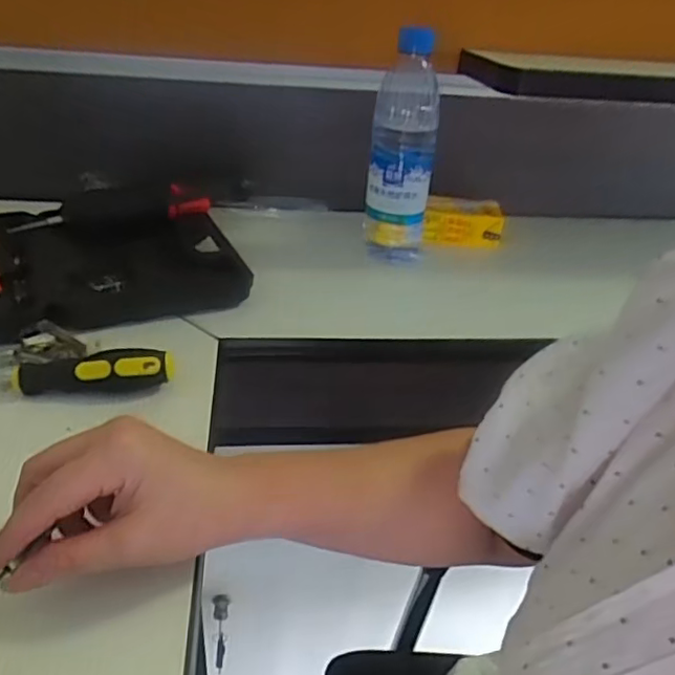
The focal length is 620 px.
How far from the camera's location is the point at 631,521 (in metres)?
0.259

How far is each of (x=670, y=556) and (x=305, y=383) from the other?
0.370m

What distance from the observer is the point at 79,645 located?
0.944ft

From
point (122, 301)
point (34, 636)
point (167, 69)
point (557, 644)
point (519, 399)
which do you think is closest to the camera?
point (557, 644)

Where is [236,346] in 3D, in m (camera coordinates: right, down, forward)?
(-0.085, 0.008, 0.520)

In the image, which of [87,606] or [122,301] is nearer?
[87,606]

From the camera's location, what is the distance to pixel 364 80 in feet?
2.263

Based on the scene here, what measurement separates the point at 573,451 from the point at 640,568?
5.8 centimetres

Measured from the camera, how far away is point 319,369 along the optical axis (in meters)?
0.549

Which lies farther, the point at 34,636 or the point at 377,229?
the point at 377,229

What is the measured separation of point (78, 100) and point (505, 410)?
57.5 centimetres

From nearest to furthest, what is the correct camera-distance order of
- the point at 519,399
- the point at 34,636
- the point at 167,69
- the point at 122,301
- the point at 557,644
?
the point at 557,644 → the point at 34,636 → the point at 519,399 → the point at 122,301 → the point at 167,69

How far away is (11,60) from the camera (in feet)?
2.103

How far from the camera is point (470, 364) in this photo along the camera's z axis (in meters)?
0.557

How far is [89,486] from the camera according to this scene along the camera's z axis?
0.907ft

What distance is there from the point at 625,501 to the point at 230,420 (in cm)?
40.1

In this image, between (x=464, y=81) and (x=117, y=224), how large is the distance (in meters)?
0.418

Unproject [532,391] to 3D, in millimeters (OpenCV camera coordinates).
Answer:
(115, 32, 363)

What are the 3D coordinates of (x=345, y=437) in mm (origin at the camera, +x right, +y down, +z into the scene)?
(8, 103, 635)

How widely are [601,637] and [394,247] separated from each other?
0.485 meters

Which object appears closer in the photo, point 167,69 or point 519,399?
point 519,399

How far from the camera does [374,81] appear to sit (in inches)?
27.31

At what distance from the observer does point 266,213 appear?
0.736m
